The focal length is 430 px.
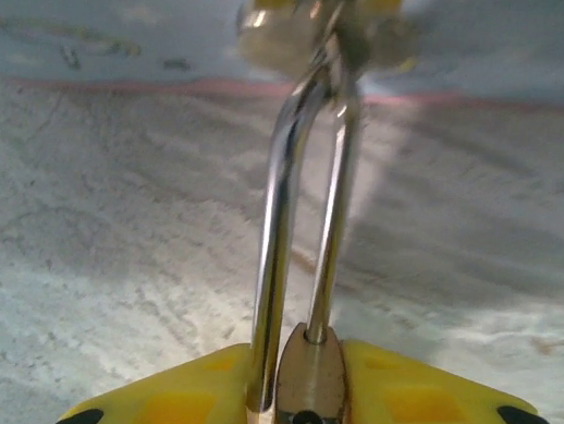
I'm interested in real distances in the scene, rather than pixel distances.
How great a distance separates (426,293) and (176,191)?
0.06 meters

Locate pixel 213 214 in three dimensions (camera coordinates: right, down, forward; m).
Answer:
(-0.016, 0.000, 0.102)

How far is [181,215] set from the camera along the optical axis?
10.3cm

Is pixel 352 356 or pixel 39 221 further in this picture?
pixel 39 221

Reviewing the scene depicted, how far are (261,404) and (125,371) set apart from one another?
0.138 feet

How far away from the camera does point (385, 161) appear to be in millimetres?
97

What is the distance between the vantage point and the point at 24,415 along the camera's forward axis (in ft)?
0.36

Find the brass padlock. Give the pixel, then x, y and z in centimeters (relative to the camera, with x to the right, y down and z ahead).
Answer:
(313, 374), at (0.6, 3.1, 8.1)

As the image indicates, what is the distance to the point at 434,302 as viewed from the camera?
0.10 metres

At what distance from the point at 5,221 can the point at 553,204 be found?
131mm

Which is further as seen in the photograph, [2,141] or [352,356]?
[2,141]

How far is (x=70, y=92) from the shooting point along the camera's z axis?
10.4cm

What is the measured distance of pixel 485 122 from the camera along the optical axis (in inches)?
3.73

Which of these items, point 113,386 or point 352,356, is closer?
point 352,356

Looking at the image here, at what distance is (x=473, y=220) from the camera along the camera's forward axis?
0.10m

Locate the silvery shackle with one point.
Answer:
[282, 194]

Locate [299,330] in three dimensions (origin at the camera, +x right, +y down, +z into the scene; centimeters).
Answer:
(0.4, 2.5, 9.0)

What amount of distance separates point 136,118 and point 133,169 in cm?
1.2

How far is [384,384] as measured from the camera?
70 millimetres
